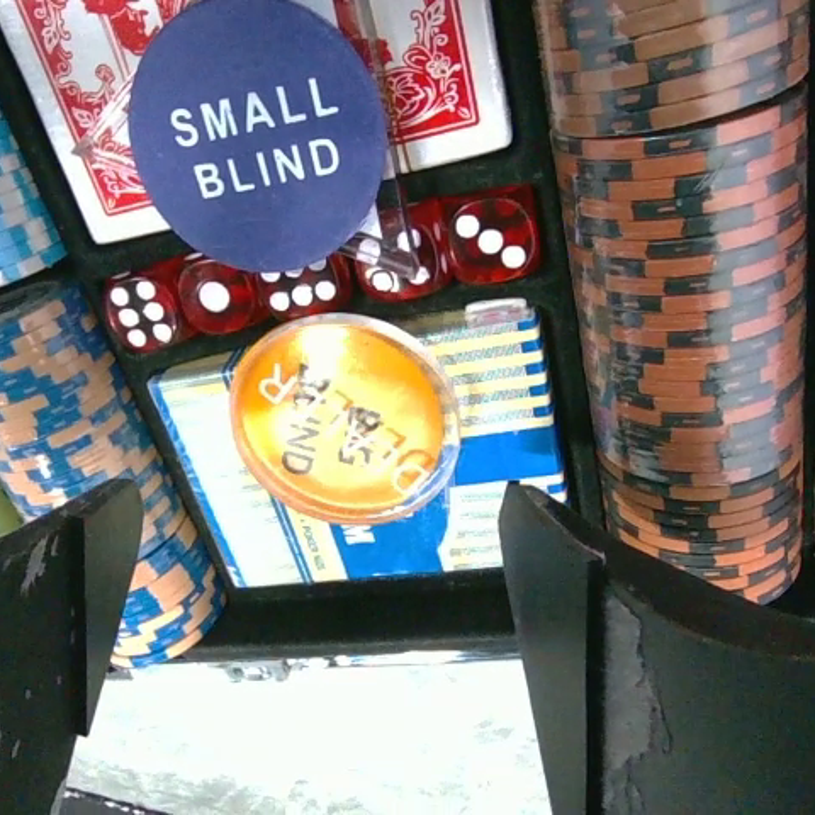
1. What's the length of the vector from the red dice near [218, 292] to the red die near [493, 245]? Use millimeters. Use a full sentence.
Taking depth into account, the red dice near [218, 292] and the red die near [493, 245] are 58 mm apart.
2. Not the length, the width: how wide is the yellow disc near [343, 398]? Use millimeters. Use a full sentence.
From the image, the width of the yellow disc near [343, 398] is estimated at 51 mm.
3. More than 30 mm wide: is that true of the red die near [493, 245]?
Nope
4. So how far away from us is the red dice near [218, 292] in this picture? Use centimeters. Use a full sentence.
From the lens, the red dice near [218, 292] is about 15.8 cm away.
